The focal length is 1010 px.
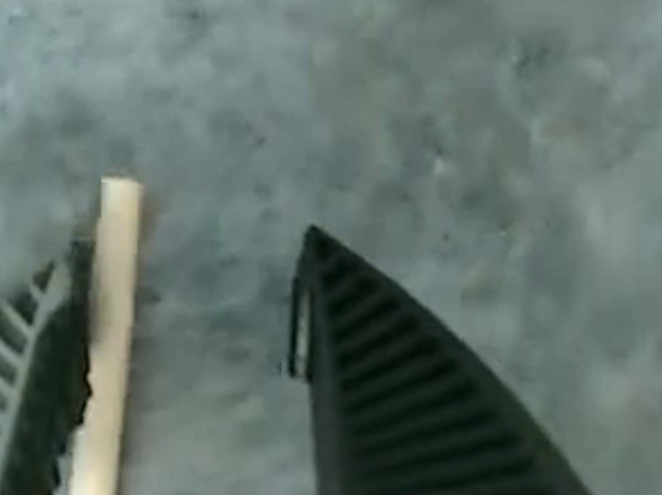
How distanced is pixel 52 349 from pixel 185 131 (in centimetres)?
3.1

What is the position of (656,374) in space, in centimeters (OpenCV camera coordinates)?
(4.2, 1.6, 14.0)

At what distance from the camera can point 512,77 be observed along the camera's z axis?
0.420 feet

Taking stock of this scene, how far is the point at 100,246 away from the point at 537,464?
5.4cm

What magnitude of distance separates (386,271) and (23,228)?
4.5 cm

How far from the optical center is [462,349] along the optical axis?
0.11 meters

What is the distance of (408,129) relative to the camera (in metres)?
0.13

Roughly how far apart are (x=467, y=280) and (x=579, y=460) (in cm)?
2.9

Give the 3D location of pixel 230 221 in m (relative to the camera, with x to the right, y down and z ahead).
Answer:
(-0.012, -0.003, 0.122)

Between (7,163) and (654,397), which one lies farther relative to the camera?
(654,397)

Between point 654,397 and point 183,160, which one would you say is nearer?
point 183,160

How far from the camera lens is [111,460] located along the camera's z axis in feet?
0.40

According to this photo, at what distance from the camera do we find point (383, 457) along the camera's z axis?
3.77 inches

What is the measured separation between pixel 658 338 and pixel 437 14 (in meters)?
0.05

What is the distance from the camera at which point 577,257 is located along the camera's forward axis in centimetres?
13.5

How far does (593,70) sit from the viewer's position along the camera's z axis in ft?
0.43

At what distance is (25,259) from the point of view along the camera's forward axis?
0.12m

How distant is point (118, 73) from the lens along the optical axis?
115 mm

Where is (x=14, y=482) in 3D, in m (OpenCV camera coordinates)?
(-0.028, 0.021, 0.091)
